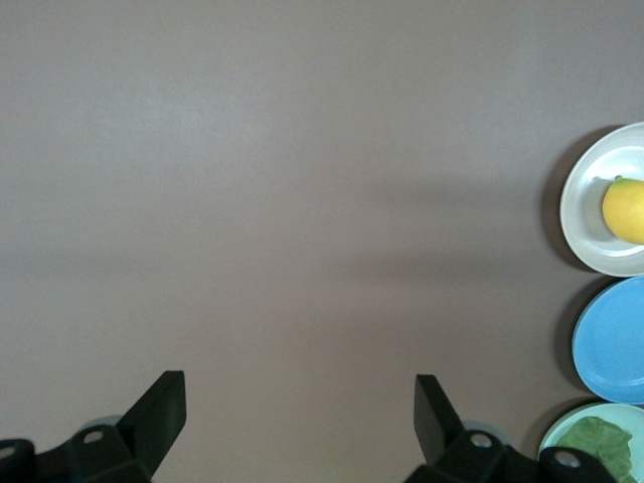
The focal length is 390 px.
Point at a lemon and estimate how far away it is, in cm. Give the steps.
Location: (625, 209)
Edge pixels: (622, 177), (622, 238)
Apparent size = 238 − 177 = 61 px
True size ≈ 7.6 cm
Distance = focal length × true size ÷ apparent size = 390 × 7.6 ÷ 61 = 48.6 cm
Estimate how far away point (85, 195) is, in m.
0.506
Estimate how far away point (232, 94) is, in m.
0.482
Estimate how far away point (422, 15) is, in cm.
46.6
